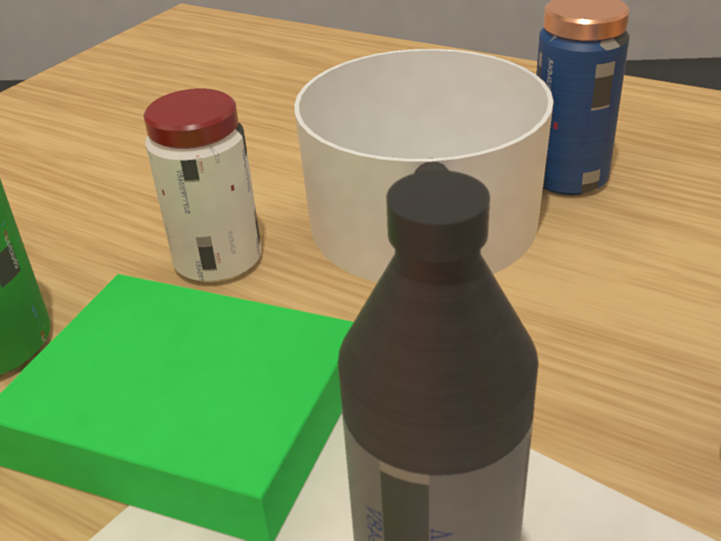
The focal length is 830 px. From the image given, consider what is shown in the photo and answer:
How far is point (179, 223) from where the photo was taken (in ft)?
1.734

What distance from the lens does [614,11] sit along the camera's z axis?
55.4 cm

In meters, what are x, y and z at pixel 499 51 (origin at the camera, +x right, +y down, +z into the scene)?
(0.452, -0.710, 2.710)

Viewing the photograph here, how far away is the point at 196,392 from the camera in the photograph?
423 mm

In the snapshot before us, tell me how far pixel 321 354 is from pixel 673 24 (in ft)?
8.364

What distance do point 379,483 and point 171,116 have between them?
0.301 meters

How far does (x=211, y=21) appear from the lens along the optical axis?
0.967 metres

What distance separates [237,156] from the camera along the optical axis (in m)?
0.516

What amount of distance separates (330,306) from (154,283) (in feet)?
0.362

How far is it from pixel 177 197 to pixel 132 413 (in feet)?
0.507

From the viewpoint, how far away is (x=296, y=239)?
1.958 ft

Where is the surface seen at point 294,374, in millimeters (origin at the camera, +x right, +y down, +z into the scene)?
(-34, 54, 430)

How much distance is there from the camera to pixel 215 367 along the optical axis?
438mm

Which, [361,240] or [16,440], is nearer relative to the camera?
[16,440]

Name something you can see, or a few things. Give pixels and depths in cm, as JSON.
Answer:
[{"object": "pot", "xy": [420, 124], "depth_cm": 65.3}, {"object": "bottle", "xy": [437, 378], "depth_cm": 25.0}, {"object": "jar", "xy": [203, 183], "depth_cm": 50.9}]

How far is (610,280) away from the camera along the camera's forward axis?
21.26 inches

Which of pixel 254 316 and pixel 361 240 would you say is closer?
pixel 254 316

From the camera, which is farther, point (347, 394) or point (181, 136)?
point (181, 136)
